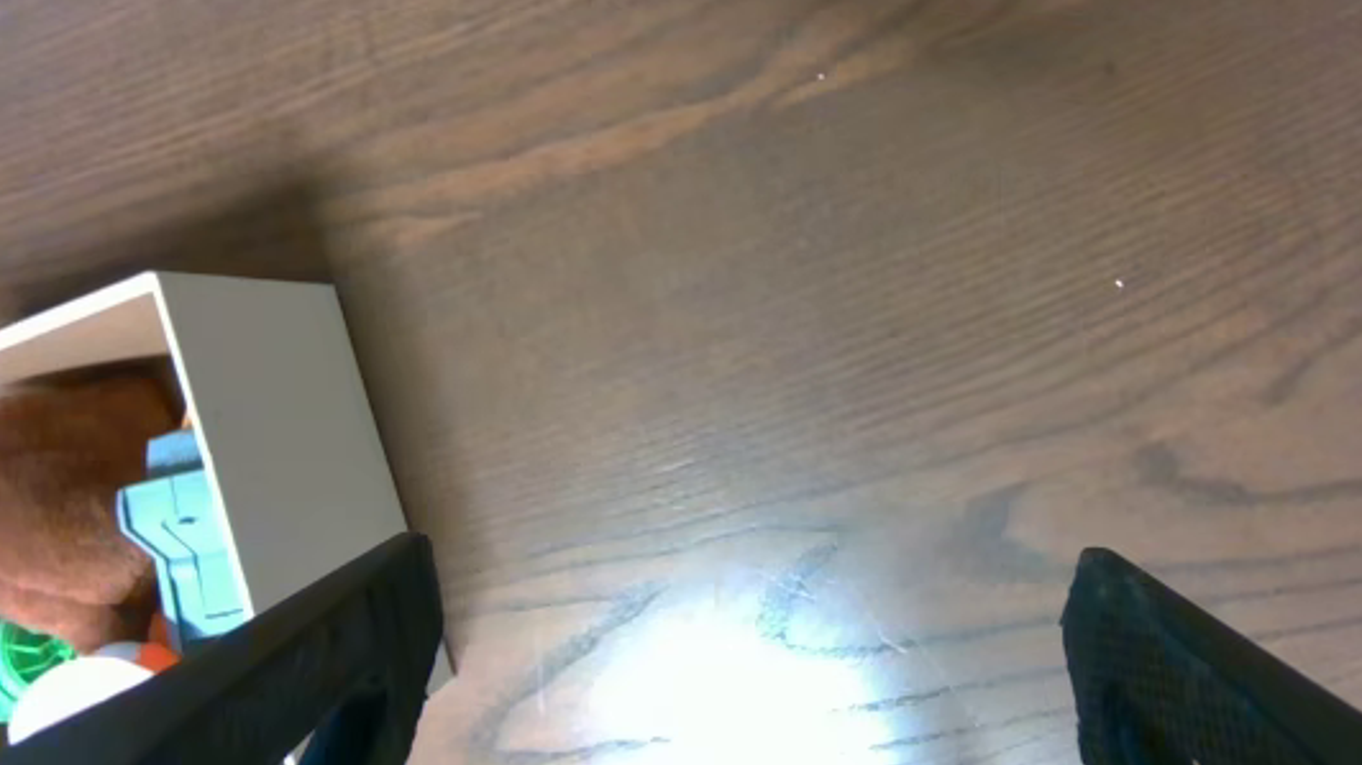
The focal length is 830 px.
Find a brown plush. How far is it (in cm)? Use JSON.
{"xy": [42, 564], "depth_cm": 30.5}
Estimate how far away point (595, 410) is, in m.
0.362
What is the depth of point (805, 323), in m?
0.351
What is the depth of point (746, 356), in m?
0.354
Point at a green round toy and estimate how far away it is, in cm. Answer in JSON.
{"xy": [14, 653], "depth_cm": 33.8}
